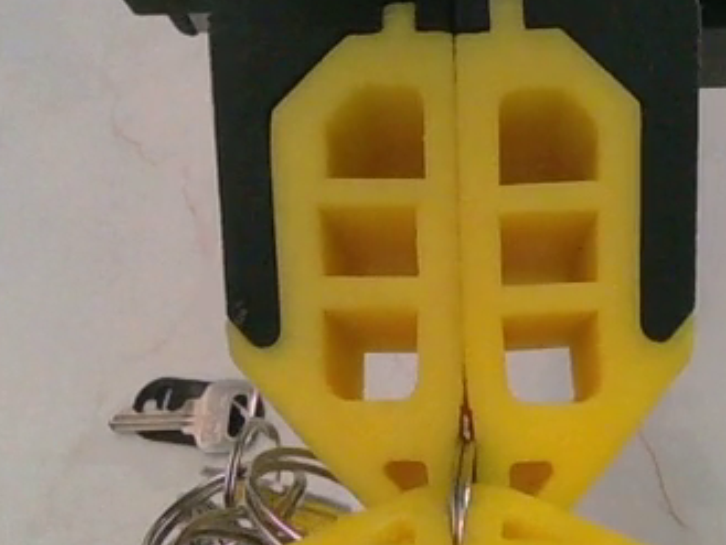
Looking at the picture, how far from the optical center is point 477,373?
0.09m

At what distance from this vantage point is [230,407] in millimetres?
299

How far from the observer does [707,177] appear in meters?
0.28

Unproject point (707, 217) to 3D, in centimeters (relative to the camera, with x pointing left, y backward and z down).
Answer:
(-11.5, -27.9, -1.8)

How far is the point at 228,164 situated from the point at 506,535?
0.155ft

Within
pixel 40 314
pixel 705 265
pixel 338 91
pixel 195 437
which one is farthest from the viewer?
pixel 40 314

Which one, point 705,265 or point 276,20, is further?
point 705,265

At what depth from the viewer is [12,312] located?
1.143 feet

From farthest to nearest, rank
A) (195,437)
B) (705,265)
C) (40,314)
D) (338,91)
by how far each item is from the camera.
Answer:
(40,314), (195,437), (705,265), (338,91)

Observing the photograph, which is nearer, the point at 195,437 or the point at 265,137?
the point at 265,137

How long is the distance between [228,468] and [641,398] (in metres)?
0.21

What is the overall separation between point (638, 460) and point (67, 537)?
7.29 inches

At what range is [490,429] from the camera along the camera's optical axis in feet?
0.31

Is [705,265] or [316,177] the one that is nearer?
[316,177]

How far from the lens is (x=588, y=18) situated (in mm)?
87

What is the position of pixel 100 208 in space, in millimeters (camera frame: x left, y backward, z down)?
(105, -359, -26)

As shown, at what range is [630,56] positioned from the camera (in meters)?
0.09

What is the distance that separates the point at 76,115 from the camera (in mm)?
388

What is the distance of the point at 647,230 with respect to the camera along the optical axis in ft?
0.29

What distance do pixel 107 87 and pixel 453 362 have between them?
333 mm

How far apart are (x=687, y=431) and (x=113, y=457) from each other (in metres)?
0.19

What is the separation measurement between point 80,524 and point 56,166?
0.15 m

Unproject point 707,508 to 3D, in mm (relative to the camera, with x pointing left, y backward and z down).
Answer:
(-97, -241, 67)
